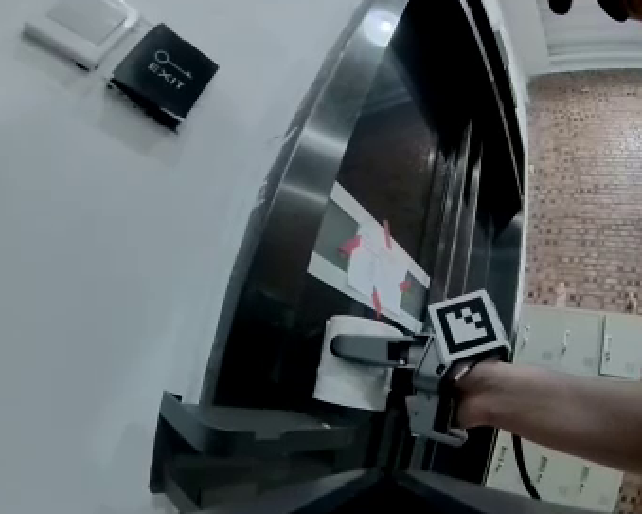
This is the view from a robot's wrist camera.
(1) Which one's nearer, point column 586, row 418 or point column 544, row 420? Return JSON.
Solution: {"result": "point column 586, row 418"}
(2) What is the direct line distance between point column 593, row 431 and point column 326, row 393 (mm)? Roughly is fine. Return JSON.
Solution: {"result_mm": 238}
(3) Need to know the nearer one: point column 593, row 431 or point column 326, row 393. Return JSON.
Solution: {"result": "point column 593, row 431"}
